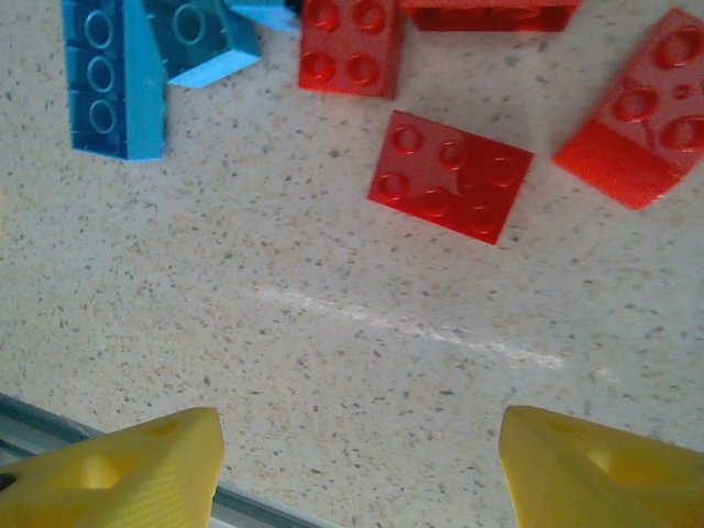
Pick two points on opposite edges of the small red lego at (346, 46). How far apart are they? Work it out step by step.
Real span ≈ 3.3 cm
Opposite edges: (301, 43), (400, 50)
Span in pixels = √((400 − 301)² + (50 − 43)²) = 99 px
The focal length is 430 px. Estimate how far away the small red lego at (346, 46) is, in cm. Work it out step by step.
Depth = focal length × real span ÷ span in pixels = 430 × 3.3 ÷ 99 = 14.3 cm
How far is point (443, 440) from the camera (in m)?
0.192
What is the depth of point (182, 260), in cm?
21.0
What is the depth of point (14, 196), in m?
0.234
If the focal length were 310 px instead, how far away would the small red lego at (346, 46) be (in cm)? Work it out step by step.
Depth = focal length × real span ÷ span in pixels = 310 × 3.3 ÷ 99 = 10.3 cm
